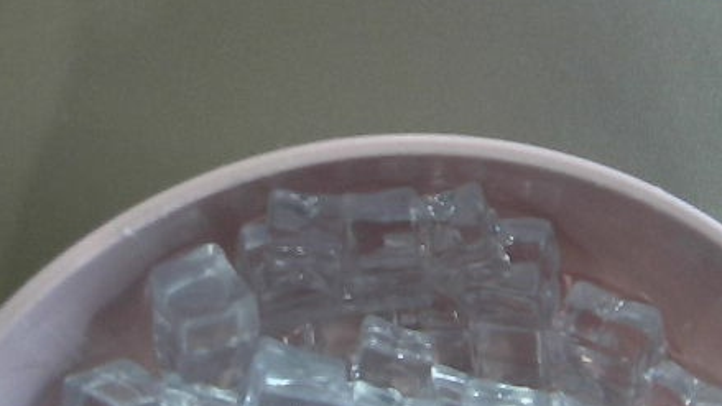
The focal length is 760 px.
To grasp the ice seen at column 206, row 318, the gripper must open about 2.6 centimeters.
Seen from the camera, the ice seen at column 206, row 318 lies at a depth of 18.7 centimeters.
